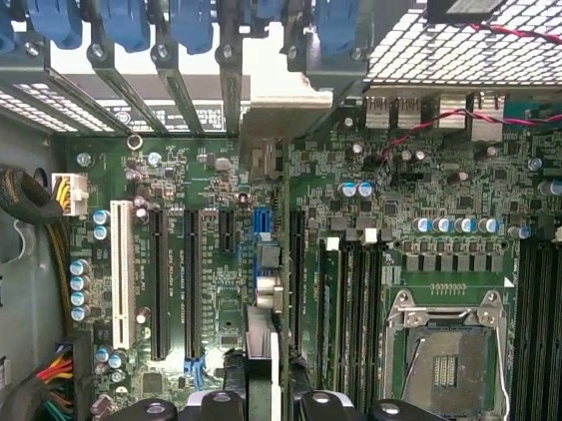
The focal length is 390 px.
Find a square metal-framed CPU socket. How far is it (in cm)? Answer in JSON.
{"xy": [447, 365], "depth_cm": 24.3}
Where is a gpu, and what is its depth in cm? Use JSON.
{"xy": [263, 399], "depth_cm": 13.0}
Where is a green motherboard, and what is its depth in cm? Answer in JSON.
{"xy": [212, 299], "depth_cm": 23.9}
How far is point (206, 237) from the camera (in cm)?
23.6
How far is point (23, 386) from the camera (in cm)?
18.5
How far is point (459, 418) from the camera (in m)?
0.245
